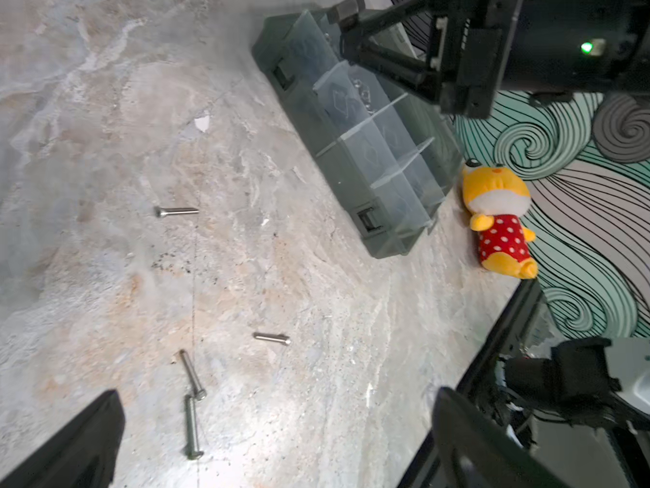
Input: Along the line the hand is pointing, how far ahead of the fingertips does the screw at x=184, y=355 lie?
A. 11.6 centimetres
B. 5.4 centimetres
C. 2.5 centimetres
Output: A.
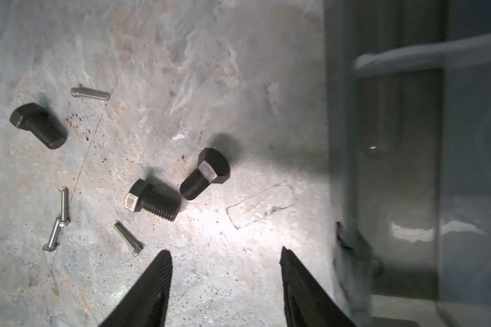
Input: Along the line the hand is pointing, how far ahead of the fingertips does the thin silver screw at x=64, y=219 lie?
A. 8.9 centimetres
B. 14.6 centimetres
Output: A.
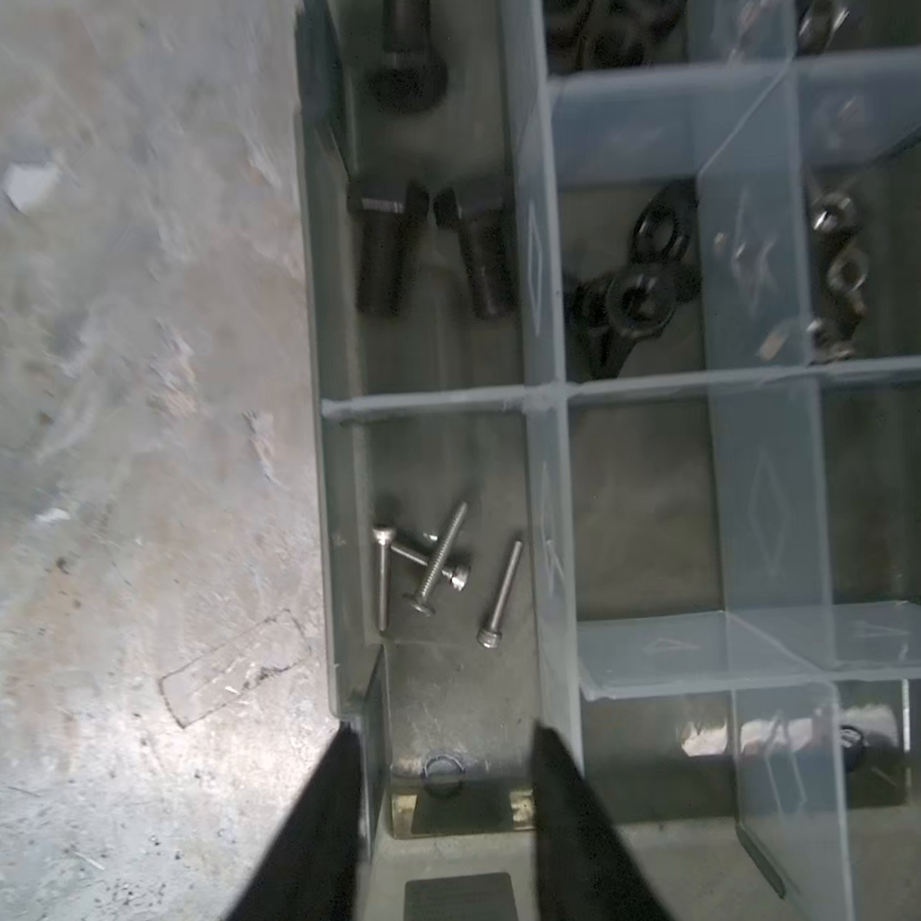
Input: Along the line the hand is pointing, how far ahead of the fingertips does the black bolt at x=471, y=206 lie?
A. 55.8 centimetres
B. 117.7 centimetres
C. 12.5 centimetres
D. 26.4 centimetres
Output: C.
